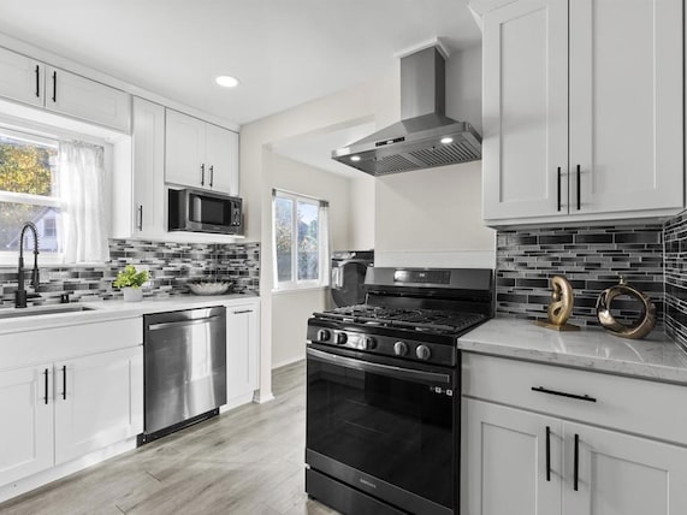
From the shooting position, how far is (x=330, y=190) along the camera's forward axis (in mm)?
5314

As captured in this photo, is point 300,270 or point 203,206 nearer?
point 203,206

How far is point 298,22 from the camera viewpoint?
203 centimetres

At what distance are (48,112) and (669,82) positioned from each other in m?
3.11

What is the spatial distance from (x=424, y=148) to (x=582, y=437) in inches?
56.6

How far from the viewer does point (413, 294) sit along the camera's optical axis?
2.34m

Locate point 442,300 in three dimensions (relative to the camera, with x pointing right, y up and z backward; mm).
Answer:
(571, -247, -2233)

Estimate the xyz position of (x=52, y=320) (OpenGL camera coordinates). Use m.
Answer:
(-1.57, -0.34, -2.04)

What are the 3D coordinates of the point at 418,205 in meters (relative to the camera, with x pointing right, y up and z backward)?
(0.48, 0.33, -2.46)

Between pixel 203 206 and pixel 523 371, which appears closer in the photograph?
pixel 523 371

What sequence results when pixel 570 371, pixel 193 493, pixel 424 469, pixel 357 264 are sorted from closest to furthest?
pixel 570 371
pixel 424 469
pixel 193 493
pixel 357 264

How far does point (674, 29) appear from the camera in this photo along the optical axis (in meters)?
1.42

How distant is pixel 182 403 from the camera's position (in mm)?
2669

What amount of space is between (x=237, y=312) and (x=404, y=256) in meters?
1.46

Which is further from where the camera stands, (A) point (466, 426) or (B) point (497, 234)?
(B) point (497, 234)

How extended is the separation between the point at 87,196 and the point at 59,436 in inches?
62.4

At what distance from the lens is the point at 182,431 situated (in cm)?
270

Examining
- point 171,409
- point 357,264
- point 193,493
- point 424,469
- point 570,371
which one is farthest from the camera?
point 357,264

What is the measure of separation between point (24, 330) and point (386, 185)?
2.20 m

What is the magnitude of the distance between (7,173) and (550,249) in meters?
3.29

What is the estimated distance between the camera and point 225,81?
2667 millimetres

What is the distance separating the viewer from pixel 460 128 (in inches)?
69.5

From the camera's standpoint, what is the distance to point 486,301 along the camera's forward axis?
2096mm
